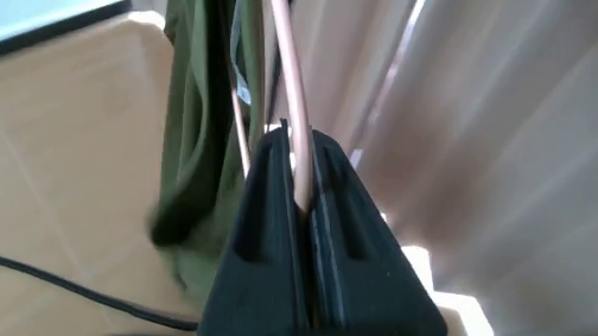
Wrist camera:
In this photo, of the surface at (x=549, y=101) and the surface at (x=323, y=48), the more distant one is the surface at (x=323, y=48).
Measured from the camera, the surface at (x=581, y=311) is 91.3 cm away.
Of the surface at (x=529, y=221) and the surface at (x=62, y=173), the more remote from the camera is the surface at (x=62, y=173).
